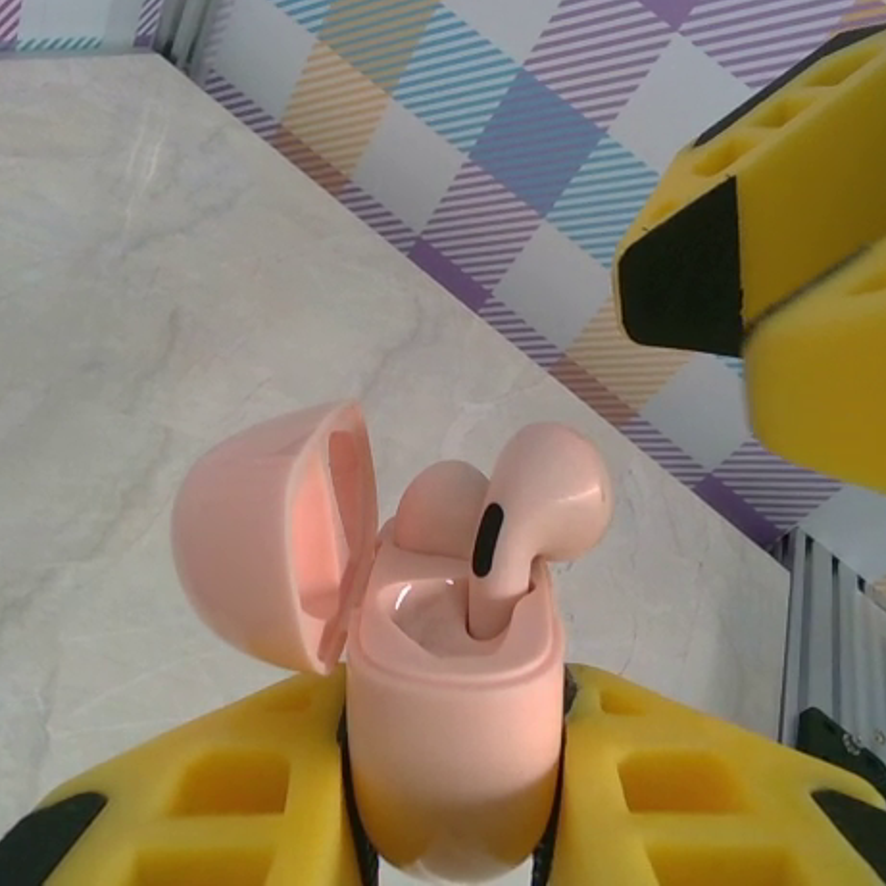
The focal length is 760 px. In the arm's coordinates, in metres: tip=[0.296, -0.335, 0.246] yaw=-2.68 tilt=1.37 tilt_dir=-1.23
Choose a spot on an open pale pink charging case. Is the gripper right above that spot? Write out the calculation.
Open pale pink charging case: pixel (441, 715)
Spot straight below the gripper: (456, 712)
Offset right in the image ≈ -0.015 m
Offset up in the image ≈ -0.017 m
Image right, in the arm's axes = (cos(yaw), sin(yaw)) = (cos(-2.68), sin(-2.68)) = (-0.895, -0.445)
Image up, in the arm's axes = (-sin(yaw), cos(yaw)) = (0.445, -0.895)
Move = offset right × image right + offset up × image up = -0.015 × (-0.895, -0.445) + (-0.017) × (0.445, -0.895) = (0.006, 0.022) m
Target = tip + move = (0.296, -0.335) + (0.006, 0.022) = (0.302, -0.313) m
Length of the move = √(0.006² + 0.022²) = 0.023 m
Lined up (within 0.02 m)? 0.023 ≥ 0.02, so no
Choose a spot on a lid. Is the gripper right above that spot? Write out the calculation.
Lid: pixel (260, 541)
Spot straight below the gripper: (456, 712)
Offset right in the image ≈ -0.034 m
Offset up in the image ≈ -0.007 m (measured parallel to the ground, though from here the point appears above the landing spot)
Image right, in the arm's axes = (cos(yaw), sin(yaw)) = (cos(-2.68), sin(-2.68)) = (-0.895, -0.445)
Image up, in the arm's axes = (-sin(yaw), cos(yaw)) = (0.445, -0.895)
Move = offset right × image right + offset up × image up = -0.034 × (-0.895, -0.445) + (-0.007) × (0.445, -0.895) = (0.027, 0.021) m
Target = tip + move = (0.296, -0.335) + (0.027, 0.021) = (0.323, -0.314) m
Length of the move = √(0.027² + 0.021²) = 0.034 m
Lined up (within 0.02 m)? 0.034 ≥ 0.02, so no
